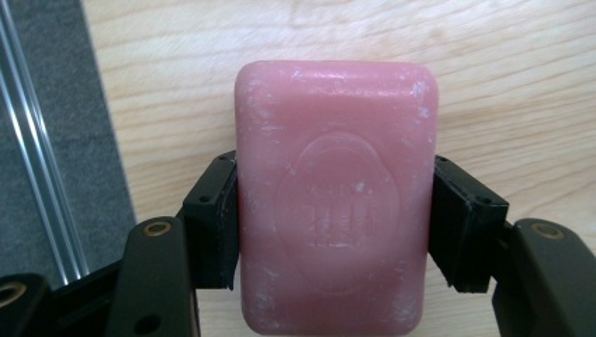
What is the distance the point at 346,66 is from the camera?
0.253ft

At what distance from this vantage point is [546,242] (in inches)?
2.54

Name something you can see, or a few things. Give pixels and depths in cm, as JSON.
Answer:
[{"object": "pale wooden table", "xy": [506, 84], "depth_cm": 10.8}, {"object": "pink soap bar", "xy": [336, 193], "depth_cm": 8.0}]

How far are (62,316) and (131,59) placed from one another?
86 mm

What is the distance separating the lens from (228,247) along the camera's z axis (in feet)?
0.259

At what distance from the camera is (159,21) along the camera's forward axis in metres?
0.107

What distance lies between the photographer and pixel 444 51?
106 mm

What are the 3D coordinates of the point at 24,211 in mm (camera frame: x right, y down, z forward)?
(-809, 130, 898)

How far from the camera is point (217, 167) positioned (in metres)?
0.090

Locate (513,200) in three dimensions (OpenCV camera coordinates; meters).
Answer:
(0.082, 0.012, 0.114)

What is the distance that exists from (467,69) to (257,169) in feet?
0.275

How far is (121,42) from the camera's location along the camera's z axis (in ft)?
0.358

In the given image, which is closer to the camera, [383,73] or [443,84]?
[383,73]

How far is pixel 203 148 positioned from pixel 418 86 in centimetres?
7.7

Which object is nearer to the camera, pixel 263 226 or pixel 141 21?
pixel 263 226

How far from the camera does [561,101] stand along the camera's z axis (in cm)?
10.8

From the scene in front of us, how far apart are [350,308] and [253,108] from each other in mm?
61
